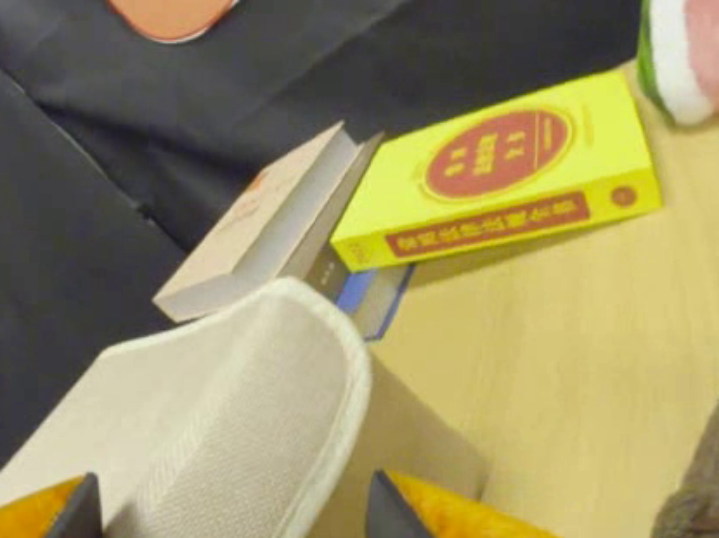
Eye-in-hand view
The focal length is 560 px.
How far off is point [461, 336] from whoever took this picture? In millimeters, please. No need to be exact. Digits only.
390

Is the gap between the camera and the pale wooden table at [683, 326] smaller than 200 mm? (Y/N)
N

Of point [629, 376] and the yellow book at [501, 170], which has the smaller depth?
point [629, 376]

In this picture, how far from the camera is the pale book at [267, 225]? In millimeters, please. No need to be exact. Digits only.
494

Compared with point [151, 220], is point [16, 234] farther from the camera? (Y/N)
N

